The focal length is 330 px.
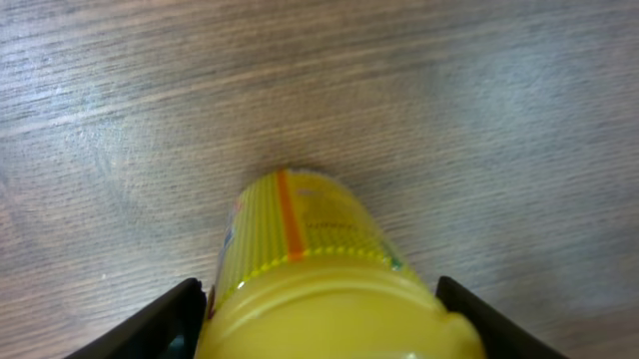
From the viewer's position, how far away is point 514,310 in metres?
0.182

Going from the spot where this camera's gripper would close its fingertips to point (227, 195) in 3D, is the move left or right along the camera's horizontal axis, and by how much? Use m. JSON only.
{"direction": "left", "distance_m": 0.038}

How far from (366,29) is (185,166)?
8.9cm

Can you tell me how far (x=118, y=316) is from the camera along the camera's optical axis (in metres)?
0.143

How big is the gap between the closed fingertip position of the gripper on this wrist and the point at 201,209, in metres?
0.066

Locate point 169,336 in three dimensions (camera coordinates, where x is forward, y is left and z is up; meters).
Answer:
(0.076, 0.036, -0.037)

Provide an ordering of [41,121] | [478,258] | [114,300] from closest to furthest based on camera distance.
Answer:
[41,121]
[114,300]
[478,258]

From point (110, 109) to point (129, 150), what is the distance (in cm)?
1.6

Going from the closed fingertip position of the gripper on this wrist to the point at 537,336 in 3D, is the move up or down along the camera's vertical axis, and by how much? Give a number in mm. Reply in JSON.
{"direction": "down", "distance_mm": 60}

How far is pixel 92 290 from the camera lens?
0.138m

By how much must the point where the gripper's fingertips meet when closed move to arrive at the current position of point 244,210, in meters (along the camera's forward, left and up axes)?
(0.017, 0.025, 0.023)

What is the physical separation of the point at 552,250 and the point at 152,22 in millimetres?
215

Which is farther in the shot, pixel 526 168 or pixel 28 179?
pixel 526 168

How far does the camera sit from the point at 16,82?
111 mm

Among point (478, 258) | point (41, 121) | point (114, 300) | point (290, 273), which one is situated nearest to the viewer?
point (290, 273)

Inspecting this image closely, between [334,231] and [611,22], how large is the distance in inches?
6.20

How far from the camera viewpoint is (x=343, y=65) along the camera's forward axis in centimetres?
12.7

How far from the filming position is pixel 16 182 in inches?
4.74

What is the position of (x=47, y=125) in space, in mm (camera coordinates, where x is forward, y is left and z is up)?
(116, 99, 20)

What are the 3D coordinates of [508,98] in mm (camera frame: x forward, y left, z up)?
(142, -83, 36)

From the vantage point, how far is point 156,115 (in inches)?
4.77

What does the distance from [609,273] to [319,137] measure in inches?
7.48

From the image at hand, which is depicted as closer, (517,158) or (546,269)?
(517,158)

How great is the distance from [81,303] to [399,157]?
15.2cm

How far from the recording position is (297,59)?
0.404 ft

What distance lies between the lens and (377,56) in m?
0.128
